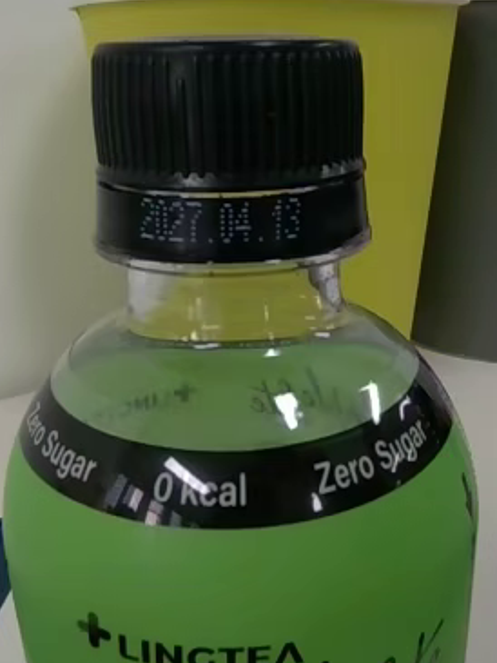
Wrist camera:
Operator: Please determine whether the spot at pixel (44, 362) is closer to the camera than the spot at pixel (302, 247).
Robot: No.
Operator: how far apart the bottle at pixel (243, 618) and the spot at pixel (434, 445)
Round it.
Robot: 3 centimetres.
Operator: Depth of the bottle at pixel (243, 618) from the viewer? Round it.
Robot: 7 centimetres.
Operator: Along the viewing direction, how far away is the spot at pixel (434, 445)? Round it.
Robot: 8 centimetres.
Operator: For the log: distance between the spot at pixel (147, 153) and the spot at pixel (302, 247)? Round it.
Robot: 2 centimetres.
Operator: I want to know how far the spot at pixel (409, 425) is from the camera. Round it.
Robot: 8 centimetres.
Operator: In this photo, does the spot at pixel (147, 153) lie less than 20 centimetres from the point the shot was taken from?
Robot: Yes.
